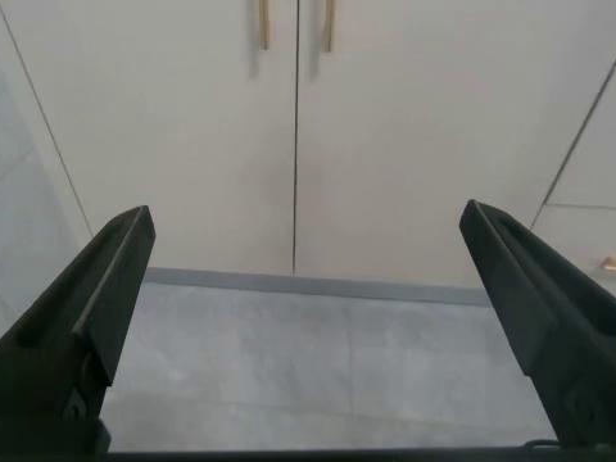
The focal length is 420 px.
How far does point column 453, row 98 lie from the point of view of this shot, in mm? 545 millimeters
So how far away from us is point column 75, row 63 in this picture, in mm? 543 millimeters
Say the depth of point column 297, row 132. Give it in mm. 584 millimeters
